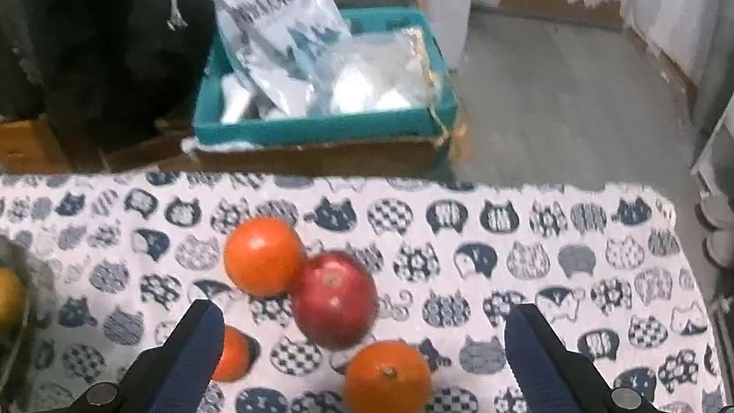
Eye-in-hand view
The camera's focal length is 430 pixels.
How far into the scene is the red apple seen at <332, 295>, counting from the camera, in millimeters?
306 millimeters
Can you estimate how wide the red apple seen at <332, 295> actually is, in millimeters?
64 millimeters
